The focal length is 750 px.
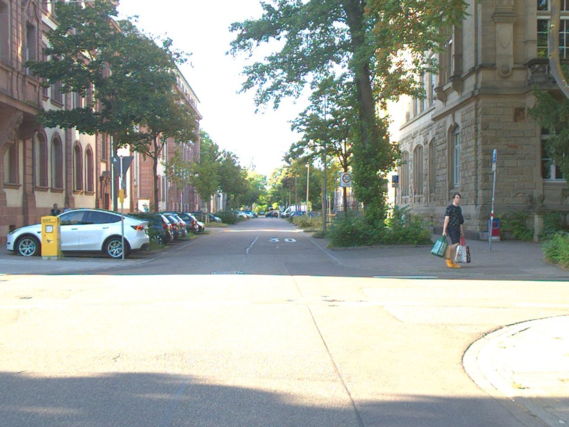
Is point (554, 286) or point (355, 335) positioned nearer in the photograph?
point (355, 335)

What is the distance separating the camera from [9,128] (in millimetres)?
30773

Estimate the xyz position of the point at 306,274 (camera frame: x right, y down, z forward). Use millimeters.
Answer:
(532, 1382, 17745)

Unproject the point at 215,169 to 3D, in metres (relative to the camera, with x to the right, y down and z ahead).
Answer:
(-6.77, -4.12, 74.04)

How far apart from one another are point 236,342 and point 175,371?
5.20 ft

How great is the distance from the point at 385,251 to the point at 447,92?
12701mm

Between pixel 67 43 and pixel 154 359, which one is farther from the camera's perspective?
pixel 67 43

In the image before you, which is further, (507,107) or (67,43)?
(507,107)

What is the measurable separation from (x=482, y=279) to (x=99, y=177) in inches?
1422

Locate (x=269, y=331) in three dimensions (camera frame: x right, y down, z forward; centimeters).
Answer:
(-19, 143, 957)

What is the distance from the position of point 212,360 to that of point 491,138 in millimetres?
25826

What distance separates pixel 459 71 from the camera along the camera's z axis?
111ft

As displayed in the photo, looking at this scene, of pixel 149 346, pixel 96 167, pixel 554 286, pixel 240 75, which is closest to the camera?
pixel 149 346

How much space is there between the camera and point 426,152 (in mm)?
44982

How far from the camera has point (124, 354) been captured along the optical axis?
8.09 metres

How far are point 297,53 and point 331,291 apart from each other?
15948 millimetres

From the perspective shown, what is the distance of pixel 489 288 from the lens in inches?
575

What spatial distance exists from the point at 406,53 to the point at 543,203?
10387 mm

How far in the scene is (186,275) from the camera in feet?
58.5

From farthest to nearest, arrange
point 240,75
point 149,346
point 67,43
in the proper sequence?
point 240,75 > point 67,43 > point 149,346

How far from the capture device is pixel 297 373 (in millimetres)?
7096

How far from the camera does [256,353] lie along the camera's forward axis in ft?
26.6

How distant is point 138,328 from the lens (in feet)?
32.3
